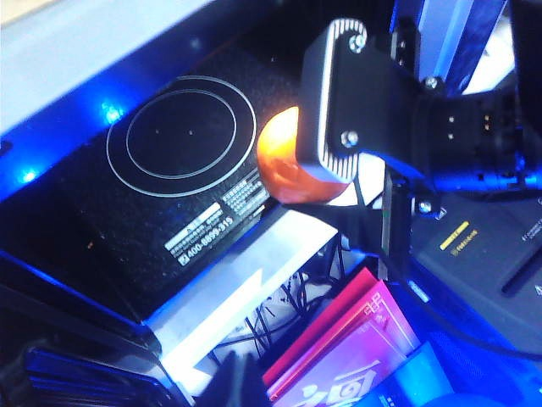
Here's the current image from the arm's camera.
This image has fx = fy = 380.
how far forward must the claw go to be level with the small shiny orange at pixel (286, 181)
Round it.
0.17 meters.
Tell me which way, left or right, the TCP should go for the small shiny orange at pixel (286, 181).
Right.
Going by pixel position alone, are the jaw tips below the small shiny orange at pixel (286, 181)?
Yes.
